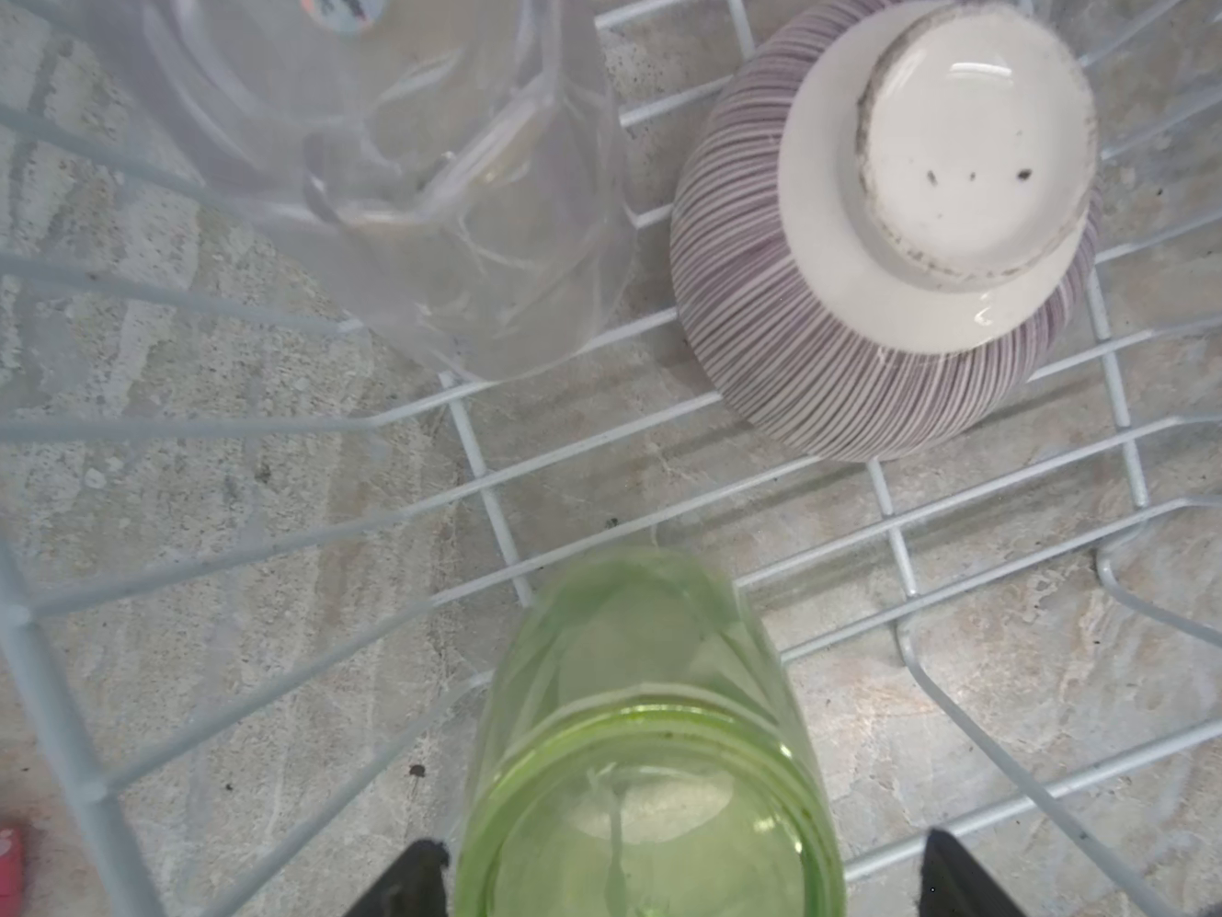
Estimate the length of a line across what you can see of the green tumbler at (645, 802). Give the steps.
Actual span ≈ 5.5 cm
Endpoints: (472, 802), (826, 802)
Span in pixels = 826 - 472 = 354 px
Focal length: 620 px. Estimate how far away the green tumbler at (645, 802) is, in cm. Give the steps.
Distance = focal length × actual span / span in pixels = 620 × 5.5 / 354 = 9.6 cm
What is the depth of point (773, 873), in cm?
9.8
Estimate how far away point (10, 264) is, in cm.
18.8
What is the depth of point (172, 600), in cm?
19.8
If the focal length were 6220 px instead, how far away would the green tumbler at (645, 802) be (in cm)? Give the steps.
Distance = focal length × actual span / span in pixels = 6220 × 5.5 / 354 = 96.6 cm
